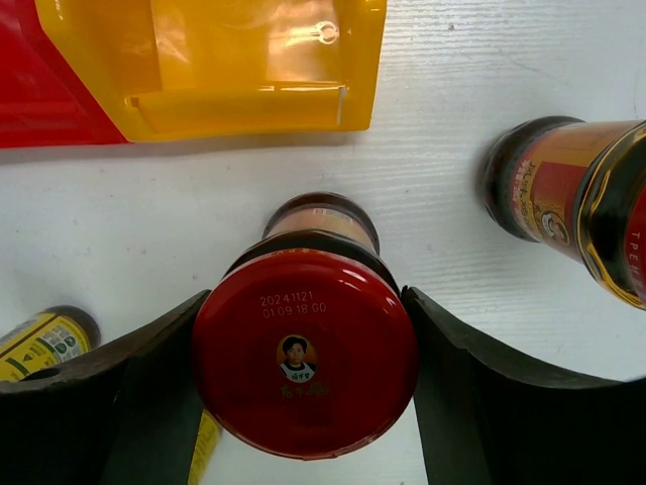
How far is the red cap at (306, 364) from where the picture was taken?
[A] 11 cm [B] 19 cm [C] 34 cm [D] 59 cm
[A] 11 cm
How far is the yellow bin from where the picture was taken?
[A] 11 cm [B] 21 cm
[B] 21 cm
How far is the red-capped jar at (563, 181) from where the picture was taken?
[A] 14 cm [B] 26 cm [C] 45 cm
[A] 14 cm
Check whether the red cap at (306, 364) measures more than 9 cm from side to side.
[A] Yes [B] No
[B] No
